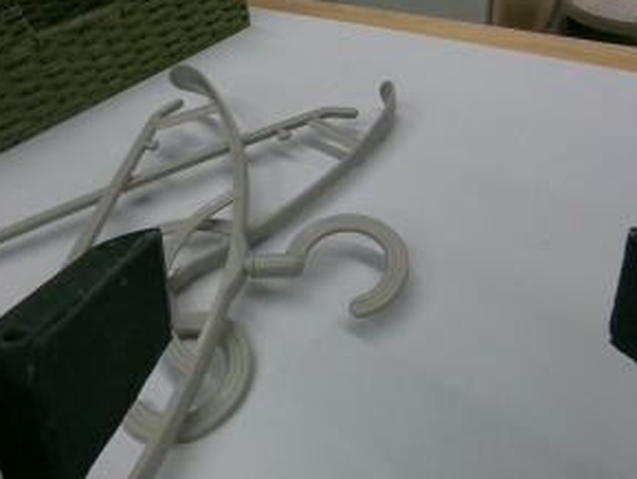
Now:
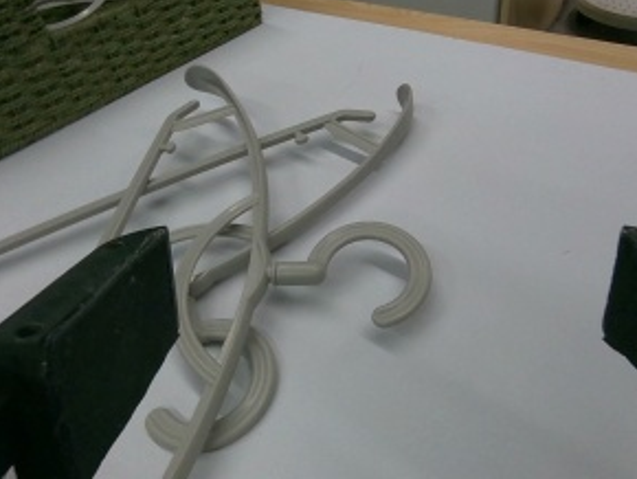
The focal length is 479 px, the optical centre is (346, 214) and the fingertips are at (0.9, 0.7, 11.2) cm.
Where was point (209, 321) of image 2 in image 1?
[187, 315]
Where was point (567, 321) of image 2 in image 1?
[553, 316]
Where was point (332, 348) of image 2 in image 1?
[309, 339]
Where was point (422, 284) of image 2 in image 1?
[400, 275]
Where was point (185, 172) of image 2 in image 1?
[166, 169]
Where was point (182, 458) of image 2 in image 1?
[153, 448]
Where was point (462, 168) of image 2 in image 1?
[444, 162]
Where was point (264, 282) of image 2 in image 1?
[242, 274]
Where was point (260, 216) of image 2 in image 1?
[240, 211]
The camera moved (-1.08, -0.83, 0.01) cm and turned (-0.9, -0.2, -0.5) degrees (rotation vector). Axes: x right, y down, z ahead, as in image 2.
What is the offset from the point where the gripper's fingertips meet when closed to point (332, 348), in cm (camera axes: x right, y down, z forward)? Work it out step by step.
Match in image 1: (309, 339)
Lens distortion: small
With the camera's turn undone = (309, 339) rotated by (0.9, 0.2, 0.5) degrees = (310, 331)
Shift in x = 310 - 332 = -22 px
Pixels from centre = 310 - 346 = -36 px
Depth = (focal length * move right - pixels from centre * move ahead) / shift = (479 * (-1.08) - (-36) * 0.01) / (-22) = (-517.32 - (-0.36)) / (-22) = -516.96 / (-22) = 23.5 cm
Right of the camera = (x - centre x) * depth / focal length = (332 - 346) * 23.5 / 479 = -0.7 cm
Down from the camera = (y - centre y) * depth / focal length = (348 - 214) * 23.5 / 479 = 6.6 cm
Offset = (right, down, depth) - fingertips = (-0.7, 6.6, 23.5) - (0.9, 0.7, 11.2) = (-1.6, 5.9, 12.3) cm
If I closed now, would that point be between the fingertips? no
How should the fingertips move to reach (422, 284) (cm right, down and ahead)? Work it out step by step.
Match in image 1: (400, 275)
Lens distortion: small
With the camera's turn undone = (400, 275) rotated by (0.9, 0.2, 0.5) degrees = (401, 268)
Shift in x = 401 - 422 = -21 px
Pixels from centre = 401 - 346 = 55 px
Depth = (focal length * move right - pixels from centre * move ahead) / shift = (479 * (-1.08) - 55 * 0.01) / (-21) = (-517.32 - 0.55) / (-21) = -517.87 / (-21) = 24.7 cm
Right of the camera = (x - centre x) * depth / focal length = (422 - 346) * 24.7 / 479 = 3.9 cm
Down from the camera = (y - centre y) * depth / focal length = (284 - 214) * 24.7 / 479 = 3.6 cm
Offset = (right, down, depth) - fingertips = (3.9, 3.6, 24.7) - (0.9, 0.7, 11.2) = (3.0, 2.9, 13.5) cm
If I closed now, would that point be between the fingertips? no
